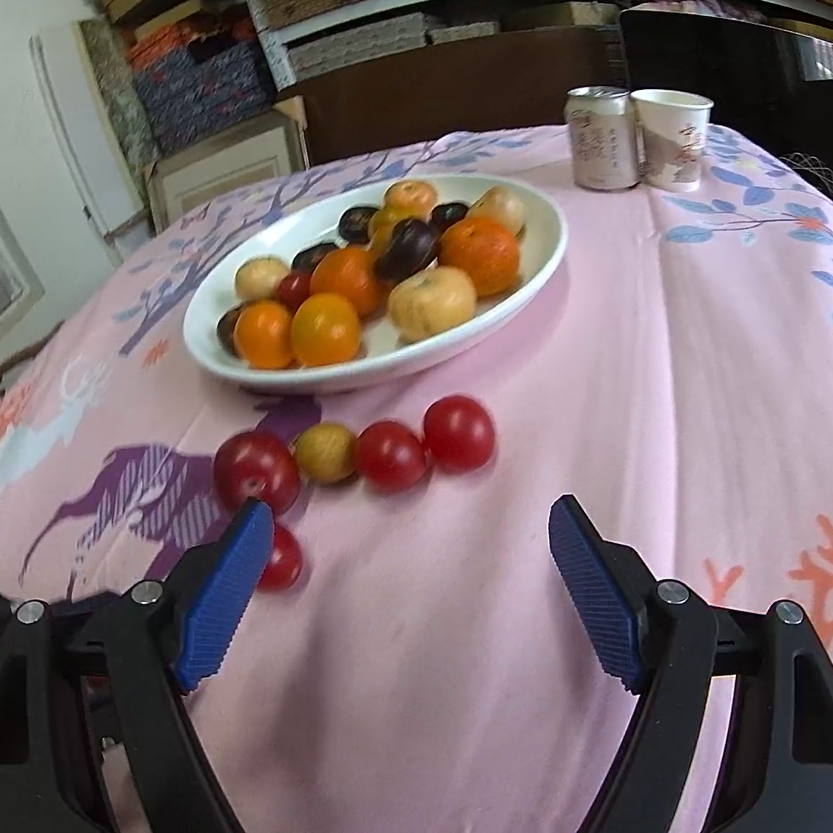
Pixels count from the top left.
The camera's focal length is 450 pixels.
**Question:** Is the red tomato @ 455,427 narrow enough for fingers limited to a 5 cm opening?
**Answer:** Yes.

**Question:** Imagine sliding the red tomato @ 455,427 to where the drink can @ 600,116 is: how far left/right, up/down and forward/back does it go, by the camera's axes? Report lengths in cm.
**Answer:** Right: 13.9 cm; up: 23.9 cm; forward: 12.8 cm.

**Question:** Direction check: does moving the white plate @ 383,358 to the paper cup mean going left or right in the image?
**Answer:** Right.

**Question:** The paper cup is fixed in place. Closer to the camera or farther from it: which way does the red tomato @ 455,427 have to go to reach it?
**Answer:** Farther.

